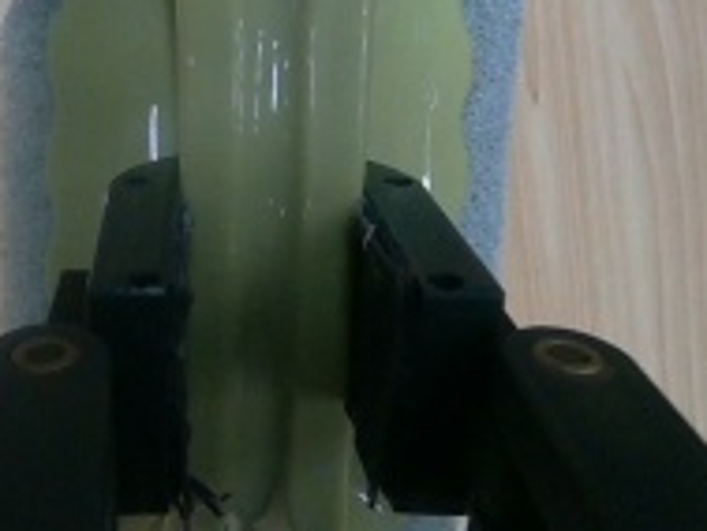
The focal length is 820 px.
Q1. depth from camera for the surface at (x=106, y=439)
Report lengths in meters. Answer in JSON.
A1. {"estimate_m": 0.061}

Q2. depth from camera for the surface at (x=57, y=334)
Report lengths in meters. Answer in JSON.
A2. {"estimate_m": 0.072}

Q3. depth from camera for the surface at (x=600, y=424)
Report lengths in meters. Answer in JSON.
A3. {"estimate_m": 0.070}

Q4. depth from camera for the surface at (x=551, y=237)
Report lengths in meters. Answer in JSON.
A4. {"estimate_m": 0.298}

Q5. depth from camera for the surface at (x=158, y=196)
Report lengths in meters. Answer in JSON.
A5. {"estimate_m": 0.088}

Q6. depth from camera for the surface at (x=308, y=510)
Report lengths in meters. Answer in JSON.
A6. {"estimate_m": 0.097}

